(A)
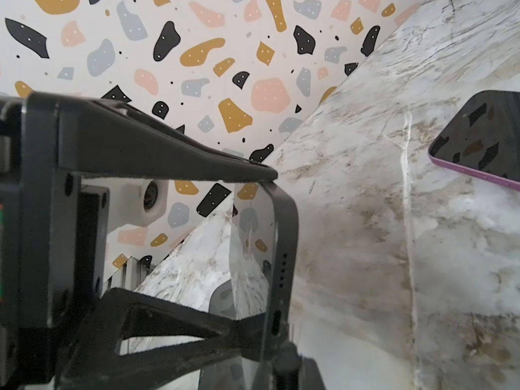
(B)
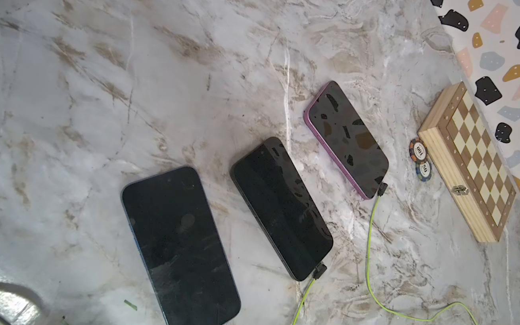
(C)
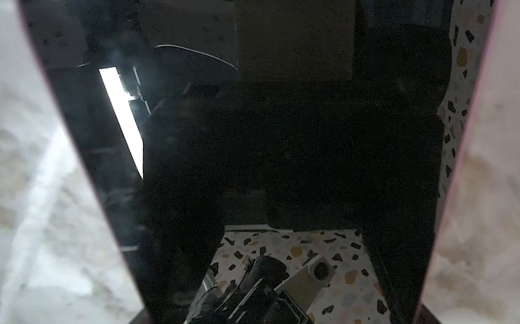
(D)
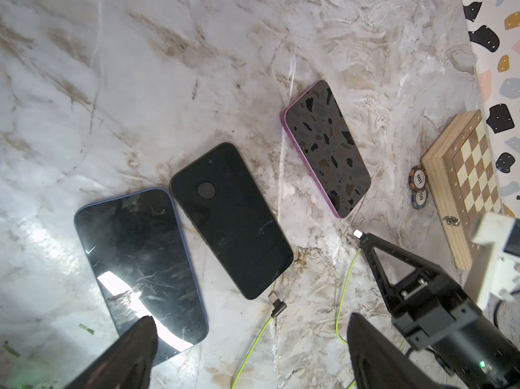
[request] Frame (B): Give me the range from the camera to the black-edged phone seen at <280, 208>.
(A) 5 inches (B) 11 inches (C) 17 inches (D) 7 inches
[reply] (B) 11 inches
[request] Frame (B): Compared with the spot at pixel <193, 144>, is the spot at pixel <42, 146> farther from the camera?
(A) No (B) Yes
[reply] (A) No
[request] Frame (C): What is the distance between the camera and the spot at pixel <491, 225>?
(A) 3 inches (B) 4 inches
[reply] (A) 3 inches
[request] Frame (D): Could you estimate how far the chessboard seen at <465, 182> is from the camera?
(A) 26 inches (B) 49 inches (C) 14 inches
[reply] (C) 14 inches
